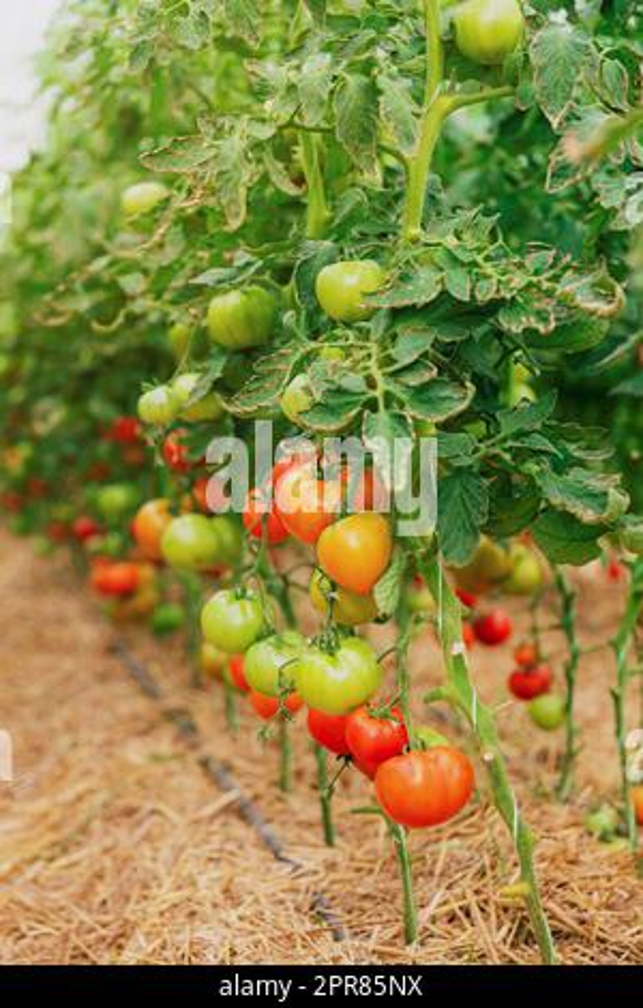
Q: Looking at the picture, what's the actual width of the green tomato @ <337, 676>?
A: 0.07 meters.
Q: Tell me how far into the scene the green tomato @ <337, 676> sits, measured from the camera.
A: 1.40 meters.
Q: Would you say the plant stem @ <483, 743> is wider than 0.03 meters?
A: No.
